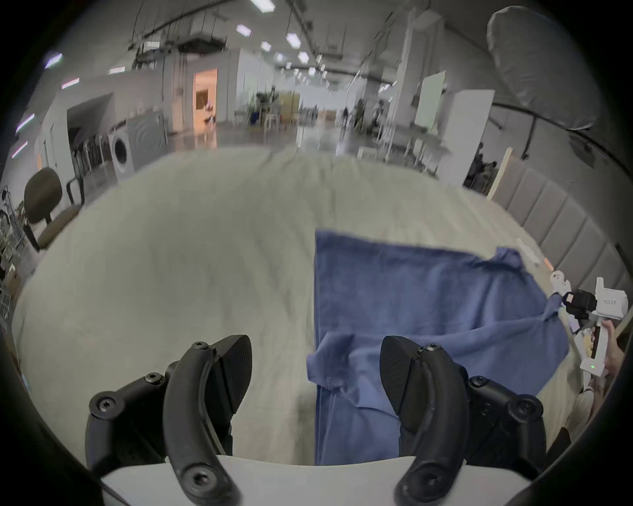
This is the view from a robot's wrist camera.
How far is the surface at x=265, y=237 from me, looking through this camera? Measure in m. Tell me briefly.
In this image, the depth of the surface at x=265, y=237 is roughly 0.271 meters.
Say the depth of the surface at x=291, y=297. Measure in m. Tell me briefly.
The surface at x=291, y=297 appears at a camera distance of 0.204 meters.
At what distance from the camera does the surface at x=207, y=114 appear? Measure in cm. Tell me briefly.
In camera coordinates, the surface at x=207, y=114 has a depth of 447.8 centimeters.
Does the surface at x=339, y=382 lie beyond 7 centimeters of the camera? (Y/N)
Y
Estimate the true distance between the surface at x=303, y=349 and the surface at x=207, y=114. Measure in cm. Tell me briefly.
Measured in 3D, the distance from the surface at x=303, y=349 to the surface at x=207, y=114 is 744.3 centimeters.
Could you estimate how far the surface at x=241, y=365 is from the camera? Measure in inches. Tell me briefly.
From where the picture was taken, the surface at x=241, y=365 is about 3.5 inches away.
